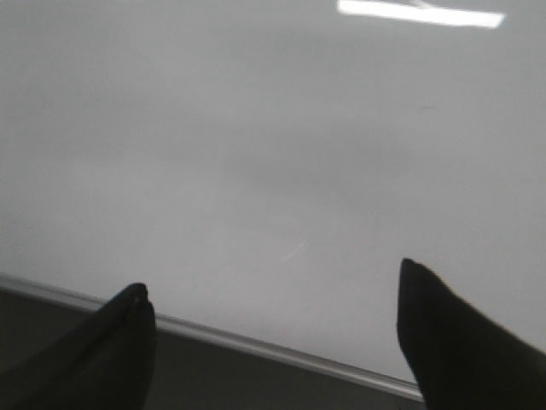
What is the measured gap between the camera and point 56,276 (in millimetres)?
456

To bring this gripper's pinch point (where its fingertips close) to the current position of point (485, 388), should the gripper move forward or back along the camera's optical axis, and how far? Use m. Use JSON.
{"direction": "back", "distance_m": 0.042}

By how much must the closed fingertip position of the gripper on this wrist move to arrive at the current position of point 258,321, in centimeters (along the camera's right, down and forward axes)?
(-1.5, 9.0, 29.2)

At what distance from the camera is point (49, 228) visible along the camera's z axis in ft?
1.419

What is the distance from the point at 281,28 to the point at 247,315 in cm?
26.1

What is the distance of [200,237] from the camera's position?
0.380 metres

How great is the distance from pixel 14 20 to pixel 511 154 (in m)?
0.395

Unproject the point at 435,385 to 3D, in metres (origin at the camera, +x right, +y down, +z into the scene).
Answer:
(0.037, 0.043, 0.095)

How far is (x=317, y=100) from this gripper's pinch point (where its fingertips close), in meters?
0.216

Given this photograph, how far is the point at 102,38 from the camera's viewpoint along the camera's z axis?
13.03 inches

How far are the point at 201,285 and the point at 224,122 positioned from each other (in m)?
0.167

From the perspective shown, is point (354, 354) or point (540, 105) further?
point (354, 354)

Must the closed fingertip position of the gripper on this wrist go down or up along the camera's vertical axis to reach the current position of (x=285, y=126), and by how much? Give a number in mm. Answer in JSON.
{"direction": "up", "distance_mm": 84}

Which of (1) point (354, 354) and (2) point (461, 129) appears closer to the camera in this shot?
(2) point (461, 129)

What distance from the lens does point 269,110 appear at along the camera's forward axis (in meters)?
0.317

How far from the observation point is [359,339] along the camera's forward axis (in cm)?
38.3

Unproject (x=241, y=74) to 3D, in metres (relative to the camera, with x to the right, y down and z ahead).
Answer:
(-0.022, -0.089, 0.312)

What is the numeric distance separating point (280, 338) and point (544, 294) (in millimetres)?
226

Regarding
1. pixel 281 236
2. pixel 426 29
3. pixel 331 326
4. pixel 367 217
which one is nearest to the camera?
pixel 426 29

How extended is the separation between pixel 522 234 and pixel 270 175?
0.191 meters

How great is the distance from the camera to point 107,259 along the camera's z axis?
42.9cm

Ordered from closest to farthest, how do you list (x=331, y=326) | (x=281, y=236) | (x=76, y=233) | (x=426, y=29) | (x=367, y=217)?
(x=426, y=29)
(x=367, y=217)
(x=281, y=236)
(x=331, y=326)
(x=76, y=233)

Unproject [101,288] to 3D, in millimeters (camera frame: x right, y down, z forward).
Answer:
(-179, 99, 448)

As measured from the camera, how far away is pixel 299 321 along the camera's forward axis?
0.395 m

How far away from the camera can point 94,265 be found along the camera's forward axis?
437 millimetres

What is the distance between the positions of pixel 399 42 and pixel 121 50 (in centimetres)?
20.8

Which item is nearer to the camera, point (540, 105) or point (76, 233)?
point (540, 105)
